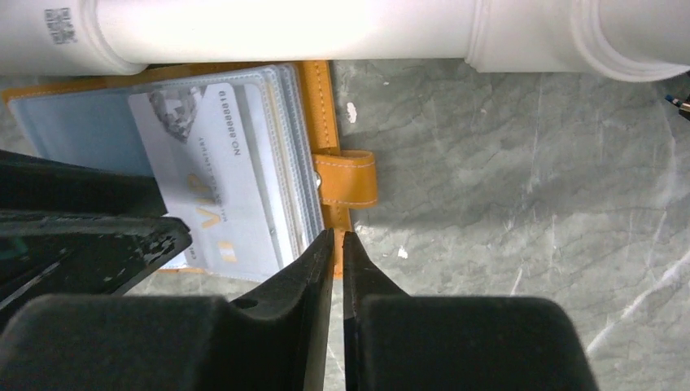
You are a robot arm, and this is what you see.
The off-center distance of the pipe near 617,38 from the gripper centerline is 2 inches right.
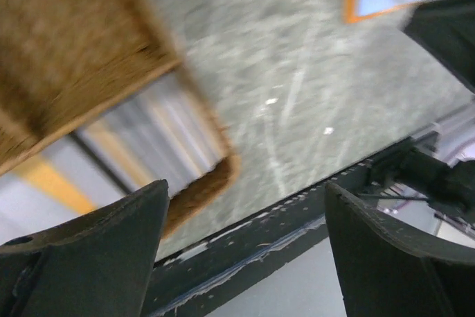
The off-center distance of the woven tray near 69,44 from the gripper centerline is 4 inches left.
